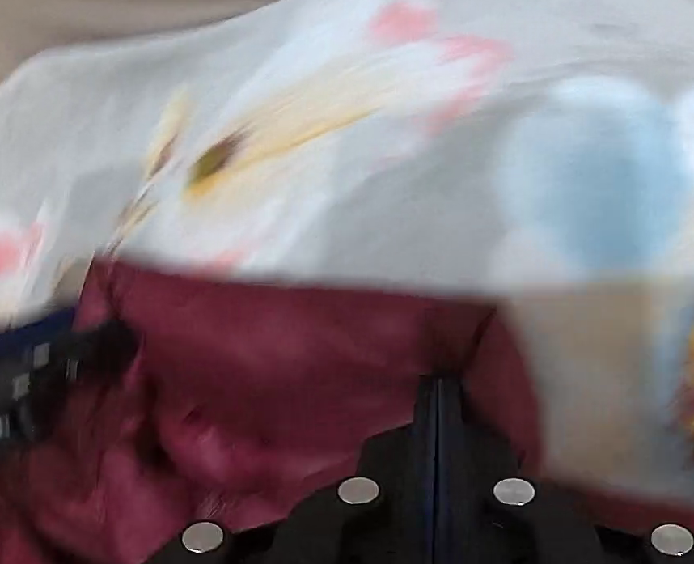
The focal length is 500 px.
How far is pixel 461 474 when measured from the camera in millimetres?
83

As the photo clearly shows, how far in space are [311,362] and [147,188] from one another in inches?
6.79

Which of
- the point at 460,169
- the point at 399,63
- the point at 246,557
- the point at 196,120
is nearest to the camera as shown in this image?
the point at 246,557

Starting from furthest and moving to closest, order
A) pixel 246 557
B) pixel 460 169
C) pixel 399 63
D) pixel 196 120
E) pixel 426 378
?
pixel 196 120 > pixel 399 63 > pixel 460 169 > pixel 426 378 > pixel 246 557

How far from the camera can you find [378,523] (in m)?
0.074

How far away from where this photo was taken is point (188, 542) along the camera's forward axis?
0.068 m

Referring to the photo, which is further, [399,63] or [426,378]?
[399,63]

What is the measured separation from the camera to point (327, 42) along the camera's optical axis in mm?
218

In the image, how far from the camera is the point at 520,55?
0.156 meters

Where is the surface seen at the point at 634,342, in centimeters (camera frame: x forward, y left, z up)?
(10.3, -6.7, -1.5)

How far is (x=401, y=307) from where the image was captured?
0.400ft

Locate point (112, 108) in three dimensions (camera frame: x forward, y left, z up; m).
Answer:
(0.317, 0.173, 0.120)

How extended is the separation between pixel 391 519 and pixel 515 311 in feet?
0.209

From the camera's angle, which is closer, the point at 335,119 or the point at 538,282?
the point at 538,282

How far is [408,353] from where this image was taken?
4.71 inches

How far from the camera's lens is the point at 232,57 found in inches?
10.59

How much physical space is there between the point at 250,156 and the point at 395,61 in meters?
0.072

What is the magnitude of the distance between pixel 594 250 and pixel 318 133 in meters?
0.117

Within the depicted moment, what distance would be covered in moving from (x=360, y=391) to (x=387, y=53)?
138mm

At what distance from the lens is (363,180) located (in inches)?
6.50

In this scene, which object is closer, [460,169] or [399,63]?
[460,169]

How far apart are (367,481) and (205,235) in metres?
0.142

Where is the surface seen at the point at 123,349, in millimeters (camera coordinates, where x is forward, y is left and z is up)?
(176, 86, -26)
